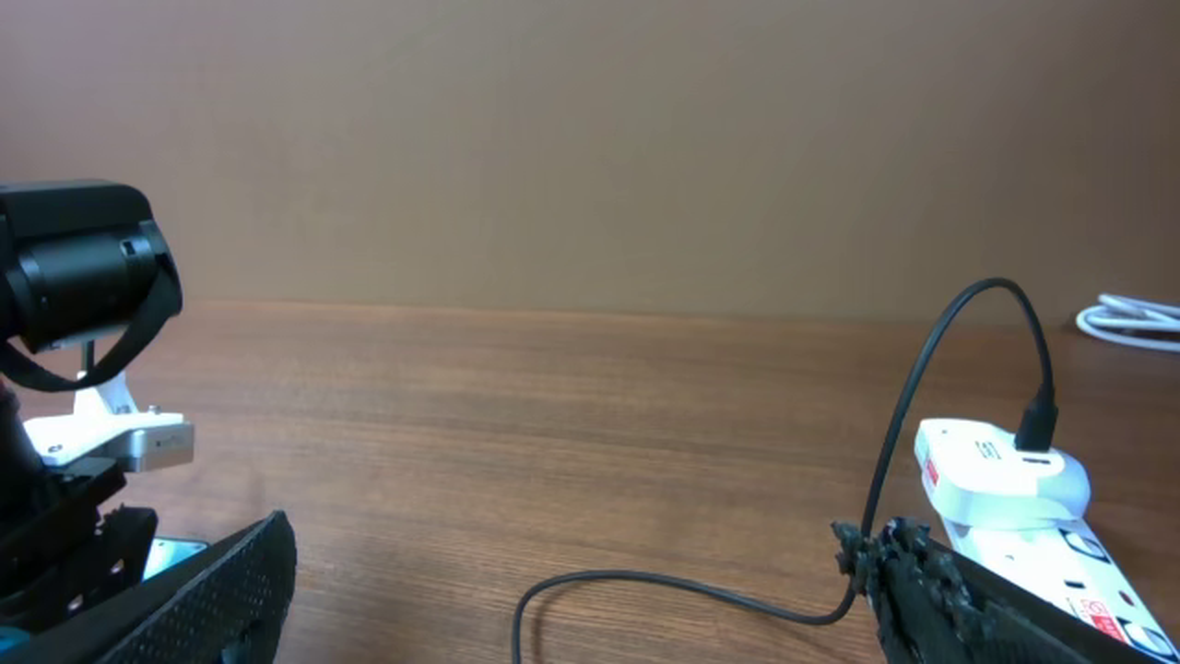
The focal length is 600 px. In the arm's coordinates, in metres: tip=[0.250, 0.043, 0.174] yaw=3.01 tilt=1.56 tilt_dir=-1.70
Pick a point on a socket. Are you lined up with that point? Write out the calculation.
Socket: pixel (1005, 484)
Spot straight below the gripper: below the picture
Gap right in the picture ~ 0.202 m
Gap up in the picture ~ 0.165 m
Picture right, in the arm's axes = (cos(yaw), sin(yaw)) = (cos(3.01), sin(3.01)) = (-0.991, 0.131)
Picture up, in the arm's axes = (-sin(yaw), cos(yaw)) = (-0.131, -0.991)
Move = gap right * picture right + gap up * picture up = 0.202 * (-0.991, 0.131) + 0.165 * (-0.131, -0.991) = (-0.222, -0.137) m
Target = tip + move = (0.250, 0.043) + (-0.222, -0.137) = (0.028, -0.094) m
Distance to move = sqrt((-0.222)**2 + (-0.137)**2) = 0.261 m
Lined up (within 0.02 m)? 0.261 >= 0.02, so no
